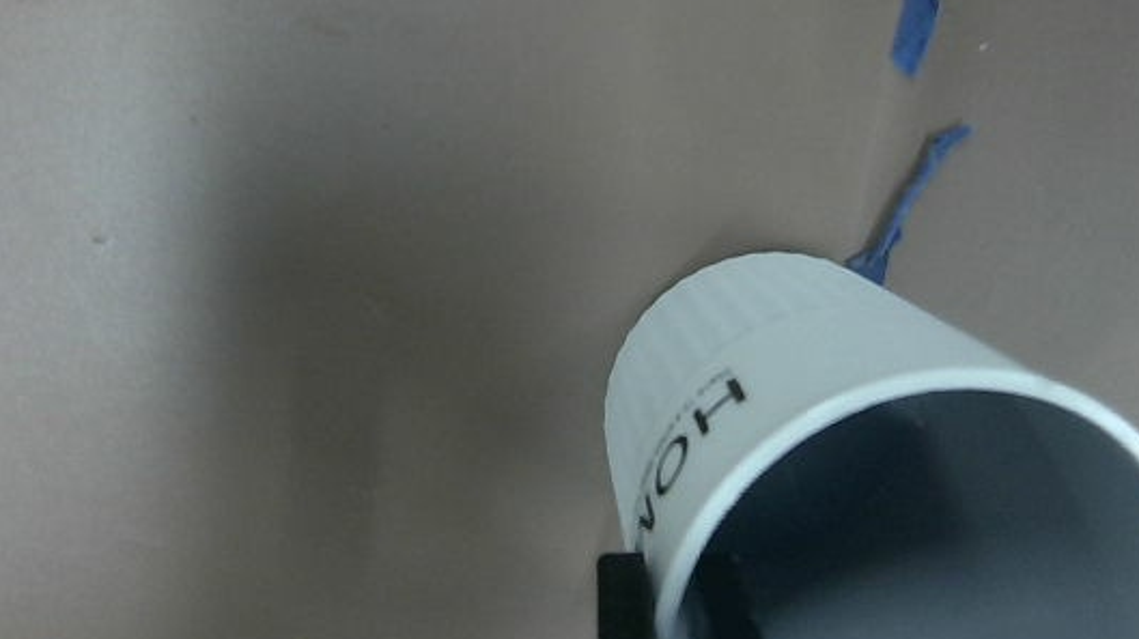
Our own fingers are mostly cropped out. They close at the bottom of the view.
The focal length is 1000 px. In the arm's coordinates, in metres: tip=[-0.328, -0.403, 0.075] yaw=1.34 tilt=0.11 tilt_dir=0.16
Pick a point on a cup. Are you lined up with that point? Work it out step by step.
Cup: pixel (950, 528)
Going straight down, the gripper lands at: (649, 536)
Error right in the picture ≈ 0.063 m
Error up in the picture ≈ -0.007 m
Picture right, in the arm's axes = (cos(yaw), sin(yaw)) = (cos(1.34), sin(1.34)) = (0.229, 0.973)
Picture up, in the arm's axes = (-sin(yaw), cos(yaw)) = (-0.973, 0.229)
Move = error right * picture right + error up * picture up = 0.063 * (0.229, 0.973) + (-0.007) * (-0.973, 0.229) = (0.021, 0.060) m
Target = tip + move = (-0.328, -0.403) + (0.021, 0.060) = (-0.307, -0.343) m
Length of the move = sqrt(0.021^2 + 0.060^2) = 0.064 m
Lined up (within 0.02 m)? 0.064 >= 0.02, so no
